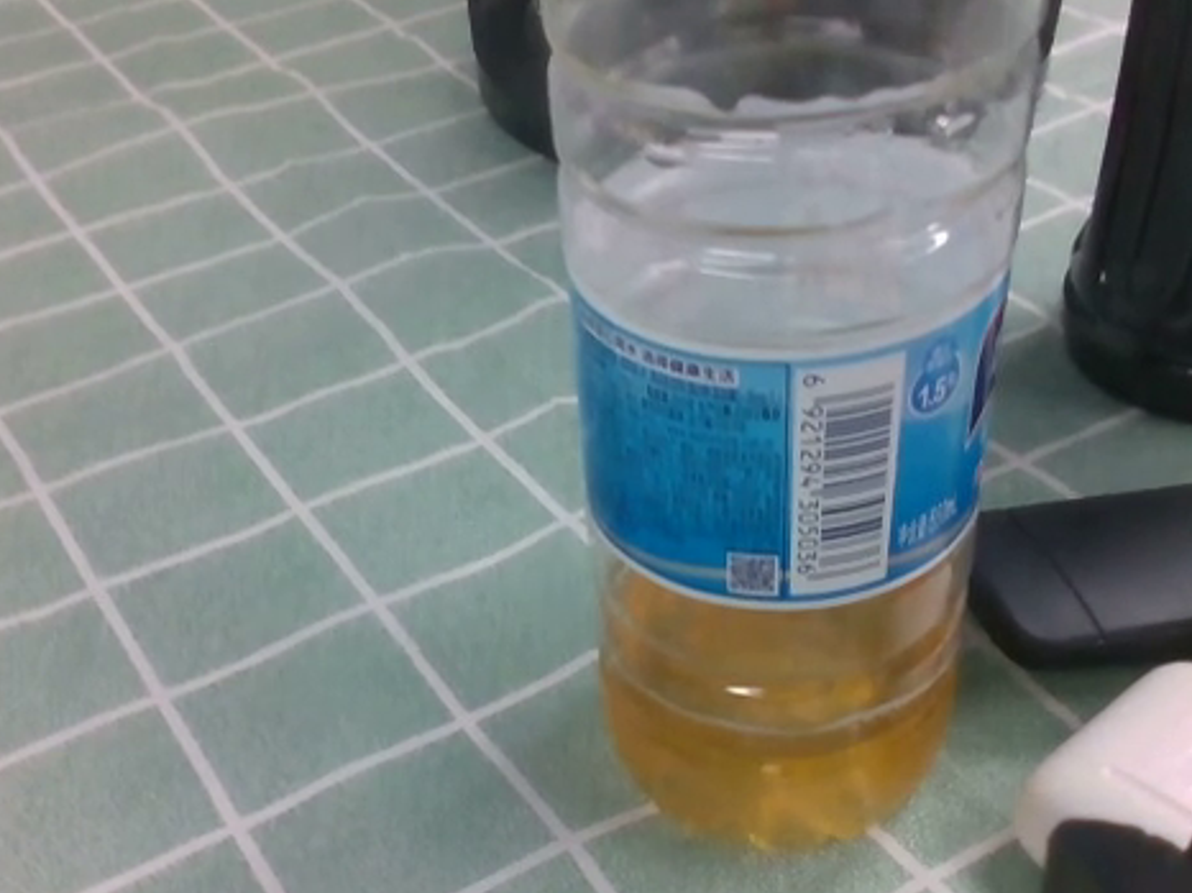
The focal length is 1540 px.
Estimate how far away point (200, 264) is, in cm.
44.0
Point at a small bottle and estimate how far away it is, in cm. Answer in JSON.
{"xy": [791, 152], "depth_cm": 18.5}
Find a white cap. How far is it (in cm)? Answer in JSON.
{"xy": [1188, 748], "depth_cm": 25.2}
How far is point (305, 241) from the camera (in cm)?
44.6
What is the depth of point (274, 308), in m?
0.421
